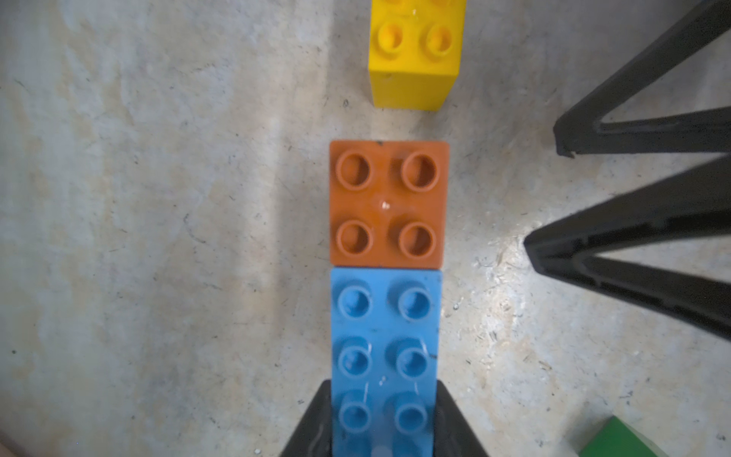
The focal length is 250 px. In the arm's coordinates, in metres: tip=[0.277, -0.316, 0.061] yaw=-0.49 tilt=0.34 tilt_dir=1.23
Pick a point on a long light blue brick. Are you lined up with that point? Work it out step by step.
Long light blue brick: pixel (385, 340)
Where the gripper would land: (372, 383)
Gap right in the picture ~ 0.004 m
Gap up in the picture ~ 0.028 m
Picture right, in the arm's axes = (cos(yaw), sin(yaw)) = (cos(-0.49), sin(-0.49)) = (0.882, -0.471)
Picture up, in the arm's axes = (-sin(yaw), cos(yaw)) = (0.471, 0.882)
Move = gap right * picture right + gap up * picture up = 0.004 * (0.882, -0.471) + 0.028 * (0.471, 0.882) = (0.017, 0.023) m
Goal = tip + move = (0.277, -0.316) + (0.017, 0.023) = (0.294, -0.293) m
Length of the move = sqrt(0.017**2 + 0.023**2) = 0.029 m
Lined up (within 0.02 m)? 0.029 >= 0.02, so no
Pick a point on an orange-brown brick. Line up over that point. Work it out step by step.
Orange-brown brick: pixel (390, 204)
Where the gripper would land: (372, 383)
Gap right in the picture ~ 0.006 m
Gap up in the picture ~ 0.062 m
Picture right, in the arm's axes = (cos(yaw), sin(yaw)) = (cos(-0.49), sin(-0.49)) = (0.882, -0.471)
Picture up, in the arm's axes = (-sin(yaw), cos(yaw)) = (0.471, 0.882)
Move = gap right * picture right + gap up * picture up = 0.006 * (0.882, -0.471) + 0.062 * (0.471, 0.882) = (0.034, 0.052) m
Goal = tip + move = (0.277, -0.316) + (0.034, 0.052) = (0.311, -0.264) m
Length of the move = sqrt(0.034**2 + 0.052**2) = 0.062 m
Lined up to begin with (within 0.02 m)? 0.062 >= 0.02, so no
